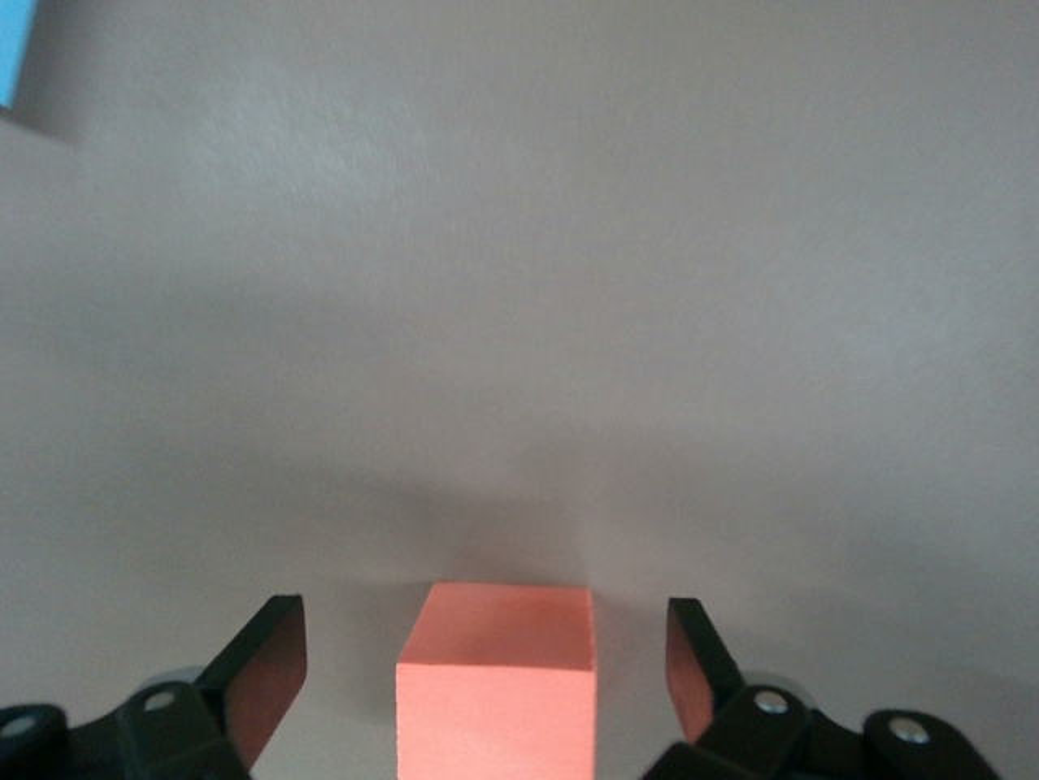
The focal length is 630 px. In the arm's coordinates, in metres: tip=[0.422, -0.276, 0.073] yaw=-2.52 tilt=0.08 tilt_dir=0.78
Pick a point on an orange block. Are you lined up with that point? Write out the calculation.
Orange block: at (495, 667)
Going straight down, the gripper lands at: (514, 534)
Gap right in the picture ≈ 0.000 m
Gap up in the picture ≈ -0.023 m
Picture right, in the arm's axes = (cos(yaw), sin(yaw)) = (cos(-2.52), sin(-2.52)) = (-0.813, -0.582)
Picture up, in the arm's axes = (-sin(yaw), cos(yaw)) = (0.582, -0.813)
Move = gap right * picture right + gap up * picture up = 0.000 * (-0.813, -0.582) + (-0.023) * (0.582, -0.813) = (-0.013, 0.019) m
New position = tip + move = (0.422, -0.276) + (-0.013, 0.019) = (0.409, -0.257) m
Length of the move = sqrt((-0.013)^2 + 0.019^2) = 0.023 m
Lined up (within 0.02 m)? 0.023 >= 0.02, so no
